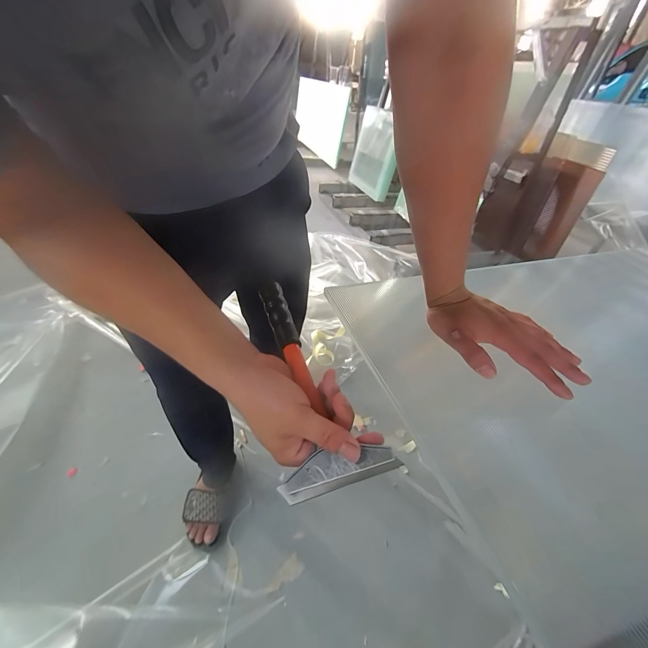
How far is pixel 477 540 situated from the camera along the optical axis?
0.814 m

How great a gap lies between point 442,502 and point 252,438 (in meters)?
0.609

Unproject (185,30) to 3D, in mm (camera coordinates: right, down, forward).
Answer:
(-74, -157, 162)

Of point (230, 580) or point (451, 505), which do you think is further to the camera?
point (451, 505)

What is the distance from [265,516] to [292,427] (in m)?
0.747

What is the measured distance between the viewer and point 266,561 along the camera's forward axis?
759 millimetres

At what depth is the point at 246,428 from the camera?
1010 millimetres

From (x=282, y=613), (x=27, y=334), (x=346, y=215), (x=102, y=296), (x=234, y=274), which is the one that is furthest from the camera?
(x=346, y=215)

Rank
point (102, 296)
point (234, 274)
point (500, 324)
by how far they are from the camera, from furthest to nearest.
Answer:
point (234, 274)
point (500, 324)
point (102, 296)

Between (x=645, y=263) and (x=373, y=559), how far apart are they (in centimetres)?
94.1

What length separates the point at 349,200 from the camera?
95.36 inches

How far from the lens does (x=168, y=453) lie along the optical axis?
975mm

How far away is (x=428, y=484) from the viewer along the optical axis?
3.044ft

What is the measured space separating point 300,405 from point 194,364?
103mm

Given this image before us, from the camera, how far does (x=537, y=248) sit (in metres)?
1.965

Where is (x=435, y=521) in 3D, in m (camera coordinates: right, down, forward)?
(0.317, 0.561, 0.857)

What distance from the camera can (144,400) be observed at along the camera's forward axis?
105.4 cm

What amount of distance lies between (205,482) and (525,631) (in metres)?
0.815

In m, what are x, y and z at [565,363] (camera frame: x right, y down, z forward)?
(0.270, 0.044, 0.338)

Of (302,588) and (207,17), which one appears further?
(302,588)

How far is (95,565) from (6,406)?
1.957 feet

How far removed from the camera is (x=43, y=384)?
104.6cm

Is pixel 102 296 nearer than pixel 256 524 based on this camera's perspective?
Yes
